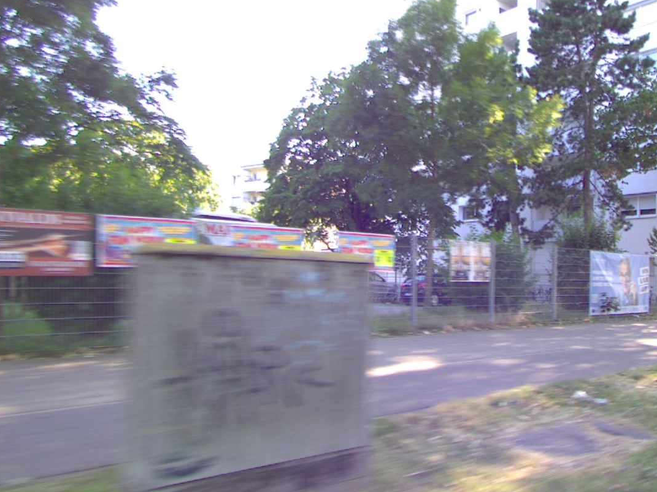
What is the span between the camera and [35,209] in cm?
853

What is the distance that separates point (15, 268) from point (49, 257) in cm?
42

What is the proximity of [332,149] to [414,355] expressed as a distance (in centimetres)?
1043

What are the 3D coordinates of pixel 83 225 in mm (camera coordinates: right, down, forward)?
(-3633, -280, 9595)

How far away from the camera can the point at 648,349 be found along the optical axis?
9.80 meters

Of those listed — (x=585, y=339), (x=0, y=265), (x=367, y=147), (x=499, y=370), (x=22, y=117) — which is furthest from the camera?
(x=367, y=147)

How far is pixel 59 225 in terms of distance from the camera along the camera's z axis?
341 inches

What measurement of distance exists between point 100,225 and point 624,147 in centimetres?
2768

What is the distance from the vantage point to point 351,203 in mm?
37002

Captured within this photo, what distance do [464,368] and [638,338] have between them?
229 inches

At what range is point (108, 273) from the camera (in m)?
9.84

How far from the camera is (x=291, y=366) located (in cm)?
767

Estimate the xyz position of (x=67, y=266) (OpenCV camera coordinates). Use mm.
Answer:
(-3520, 286, 8722)

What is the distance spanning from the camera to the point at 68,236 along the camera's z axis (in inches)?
342

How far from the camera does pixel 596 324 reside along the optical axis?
46.6 feet

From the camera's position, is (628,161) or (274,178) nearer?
(628,161)

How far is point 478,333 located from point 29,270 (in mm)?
7687

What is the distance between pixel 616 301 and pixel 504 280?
3.24 metres

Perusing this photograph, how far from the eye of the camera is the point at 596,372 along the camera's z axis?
7.42 metres

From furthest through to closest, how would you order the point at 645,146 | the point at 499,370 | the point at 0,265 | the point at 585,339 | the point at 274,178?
1. the point at 274,178
2. the point at 645,146
3. the point at 585,339
4. the point at 0,265
5. the point at 499,370

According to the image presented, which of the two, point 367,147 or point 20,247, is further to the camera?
point 367,147

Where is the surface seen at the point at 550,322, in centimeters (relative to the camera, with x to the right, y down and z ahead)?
(545, 181, 1439)

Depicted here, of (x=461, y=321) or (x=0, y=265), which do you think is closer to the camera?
(x=0, y=265)
